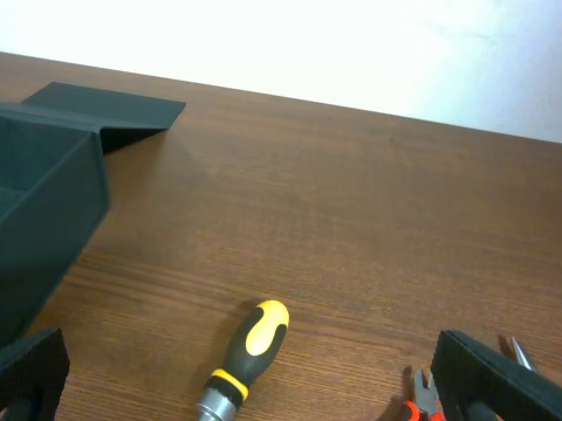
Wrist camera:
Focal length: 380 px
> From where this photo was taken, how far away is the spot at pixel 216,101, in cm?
56 centimetres.
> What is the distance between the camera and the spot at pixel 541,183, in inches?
20 inches.
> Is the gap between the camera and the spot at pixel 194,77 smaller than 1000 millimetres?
Yep.
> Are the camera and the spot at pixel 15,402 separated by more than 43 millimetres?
Yep.
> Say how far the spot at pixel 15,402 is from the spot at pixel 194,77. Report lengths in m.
0.59 metres.
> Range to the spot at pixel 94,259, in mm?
299 millimetres.
